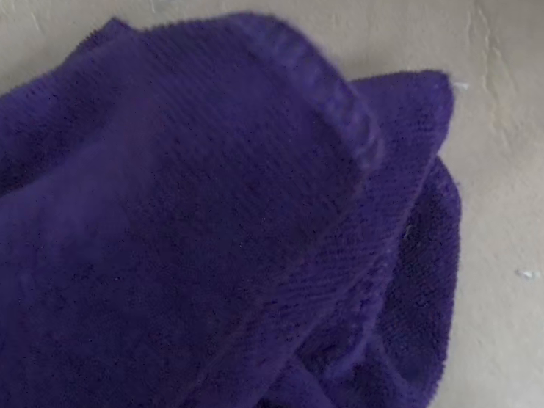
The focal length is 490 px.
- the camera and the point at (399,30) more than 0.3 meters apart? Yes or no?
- No
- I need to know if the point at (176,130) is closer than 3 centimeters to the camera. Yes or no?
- No
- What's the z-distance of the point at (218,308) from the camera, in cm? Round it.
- 7 centimeters
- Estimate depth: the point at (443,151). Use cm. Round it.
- 14 centimeters
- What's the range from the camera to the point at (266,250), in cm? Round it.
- 7 centimeters
